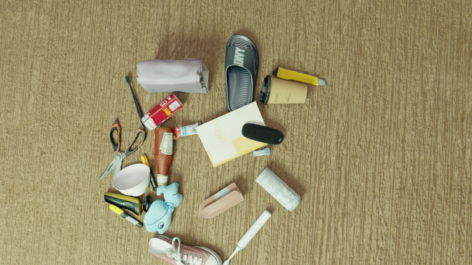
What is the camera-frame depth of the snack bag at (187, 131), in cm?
107.6
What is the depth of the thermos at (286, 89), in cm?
105.1
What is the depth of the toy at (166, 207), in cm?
104.2
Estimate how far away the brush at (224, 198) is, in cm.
104.3
